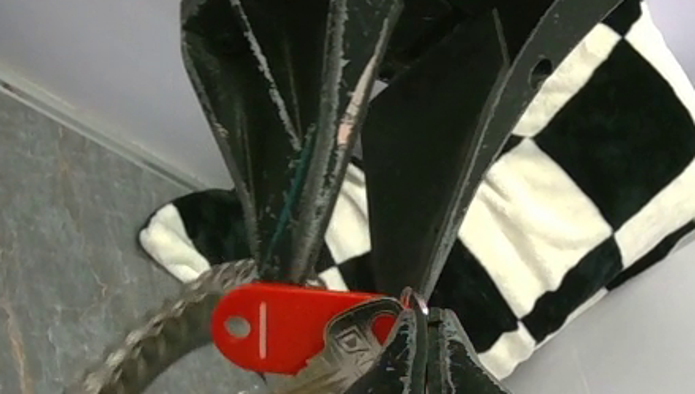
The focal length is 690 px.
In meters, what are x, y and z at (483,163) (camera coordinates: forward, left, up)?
(0.188, -0.038, 0.009)

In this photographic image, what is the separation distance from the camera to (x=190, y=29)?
0.637 feet

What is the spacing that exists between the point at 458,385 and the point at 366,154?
0.13m

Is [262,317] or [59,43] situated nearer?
[262,317]

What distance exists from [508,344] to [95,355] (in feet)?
1.33

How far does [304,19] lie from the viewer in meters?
0.18

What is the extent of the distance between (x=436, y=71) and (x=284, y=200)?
6.5 cm

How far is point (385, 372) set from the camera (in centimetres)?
10.4

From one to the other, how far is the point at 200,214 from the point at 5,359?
26.1 centimetres

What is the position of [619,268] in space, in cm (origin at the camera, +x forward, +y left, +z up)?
(77.4, -32.3, -8.4)

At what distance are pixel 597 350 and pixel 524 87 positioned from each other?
732mm

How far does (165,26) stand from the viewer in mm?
732

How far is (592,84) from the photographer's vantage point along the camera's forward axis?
68.8 centimetres

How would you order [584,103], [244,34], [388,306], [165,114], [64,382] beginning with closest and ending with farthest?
1. [388,306]
2. [244,34]
3. [64,382]
4. [584,103]
5. [165,114]

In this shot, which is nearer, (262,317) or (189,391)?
(262,317)

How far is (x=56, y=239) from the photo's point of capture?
24.51 inches

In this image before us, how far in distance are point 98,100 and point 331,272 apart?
315mm

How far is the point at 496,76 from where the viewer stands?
184mm

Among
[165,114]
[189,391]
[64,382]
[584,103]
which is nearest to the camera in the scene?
[64,382]

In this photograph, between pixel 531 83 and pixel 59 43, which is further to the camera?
pixel 59 43

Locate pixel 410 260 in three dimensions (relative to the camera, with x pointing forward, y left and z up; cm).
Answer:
(19.1, -1.8, -1.8)

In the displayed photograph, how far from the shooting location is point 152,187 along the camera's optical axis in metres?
0.76

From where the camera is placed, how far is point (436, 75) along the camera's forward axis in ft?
0.67
